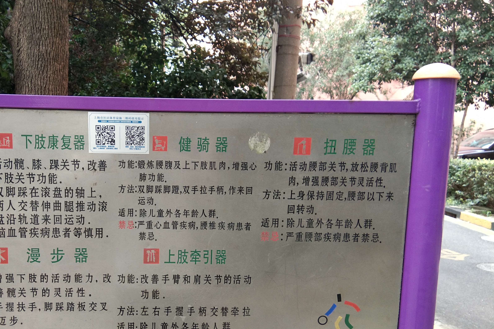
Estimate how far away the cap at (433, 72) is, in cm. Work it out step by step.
Endpoints: (412, 76), (460, 74)
Physical size ≈ 12.9 cm
Apparent size = √((460 - 412)² + (76 - 74)²) = 48 px
Focal length ≈ 580 px
Distance = focal length × physical size / apparent size = 580 × 12.9 / 48 = 155.9 cm
